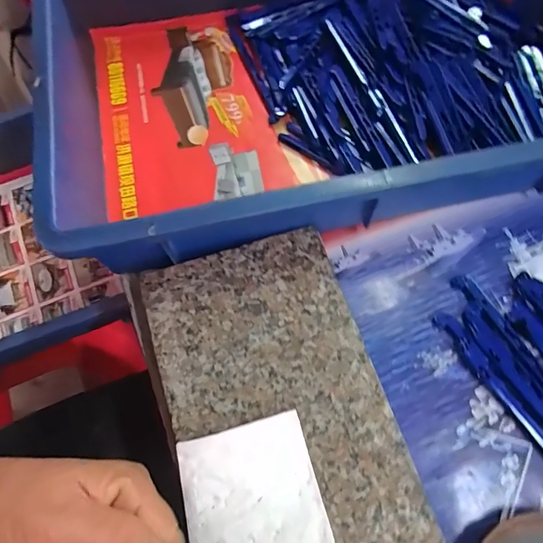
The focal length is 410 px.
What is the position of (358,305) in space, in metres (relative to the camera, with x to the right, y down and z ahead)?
(0.066, 0.027, 0.300)

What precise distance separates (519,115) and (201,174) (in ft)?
0.913

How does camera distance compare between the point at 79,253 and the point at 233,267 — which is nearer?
the point at 79,253

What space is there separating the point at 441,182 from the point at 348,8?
23.2 centimetres

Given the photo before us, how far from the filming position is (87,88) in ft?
1.280

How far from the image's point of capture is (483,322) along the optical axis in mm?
284

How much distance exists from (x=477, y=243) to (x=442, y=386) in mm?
121

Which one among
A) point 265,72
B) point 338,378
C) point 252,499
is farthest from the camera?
point 265,72

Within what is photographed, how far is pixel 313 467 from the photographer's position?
236 millimetres

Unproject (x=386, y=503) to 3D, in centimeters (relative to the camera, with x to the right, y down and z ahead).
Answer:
(6.7, 13.5, 22.5)

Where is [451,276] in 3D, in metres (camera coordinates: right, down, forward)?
(0.140, 0.005, 0.310)

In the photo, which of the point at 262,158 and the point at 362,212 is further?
the point at 262,158

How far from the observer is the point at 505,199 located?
33.5cm

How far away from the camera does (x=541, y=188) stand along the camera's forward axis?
0.320 metres

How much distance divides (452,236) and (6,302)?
1.635 ft

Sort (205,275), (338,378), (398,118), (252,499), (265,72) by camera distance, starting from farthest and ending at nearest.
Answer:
(265,72) > (398,118) > (205,275) > (338,378) > (252,499)

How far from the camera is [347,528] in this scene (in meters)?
0.221

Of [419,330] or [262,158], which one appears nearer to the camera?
[419,330]

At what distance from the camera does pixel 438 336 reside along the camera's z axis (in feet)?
0.946

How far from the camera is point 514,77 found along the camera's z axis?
13.93 inches

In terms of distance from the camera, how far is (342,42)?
15.06 inches

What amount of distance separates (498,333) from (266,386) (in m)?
0.170

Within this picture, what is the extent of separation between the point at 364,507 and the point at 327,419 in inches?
2.08
